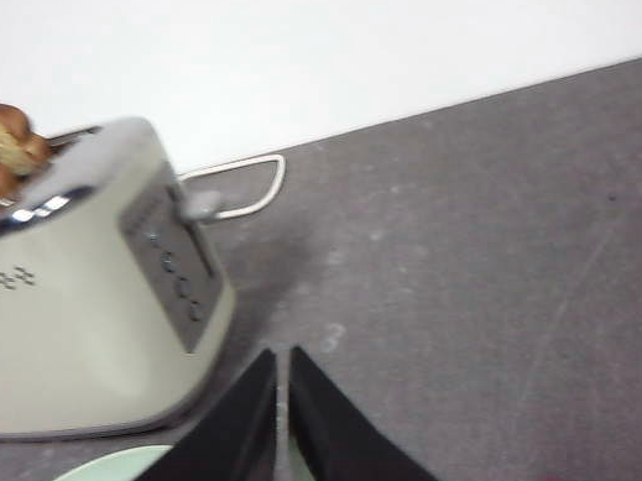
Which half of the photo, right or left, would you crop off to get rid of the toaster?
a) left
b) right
a
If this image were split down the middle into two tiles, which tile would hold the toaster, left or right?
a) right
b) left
b
